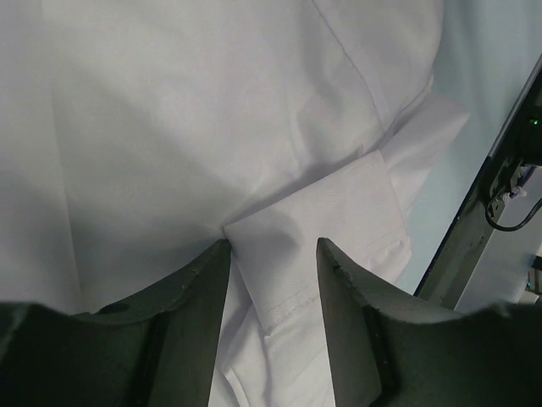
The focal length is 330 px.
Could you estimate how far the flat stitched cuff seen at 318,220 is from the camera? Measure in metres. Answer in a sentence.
The flat stitched cuff seen at 318,220 sits 0.171 m from the camera.
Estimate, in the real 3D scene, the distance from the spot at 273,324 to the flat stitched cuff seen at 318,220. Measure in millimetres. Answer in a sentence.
distance from the spot at 273,324 to the flat stitched cuff seen at 318,220 is roughly 57 mm
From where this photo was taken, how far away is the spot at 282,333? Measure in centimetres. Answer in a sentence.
From the viewpoint of this photo, the spot at 282,333 is 17.1 cm away.
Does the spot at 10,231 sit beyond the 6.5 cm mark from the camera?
Yes
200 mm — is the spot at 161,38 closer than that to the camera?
Yes
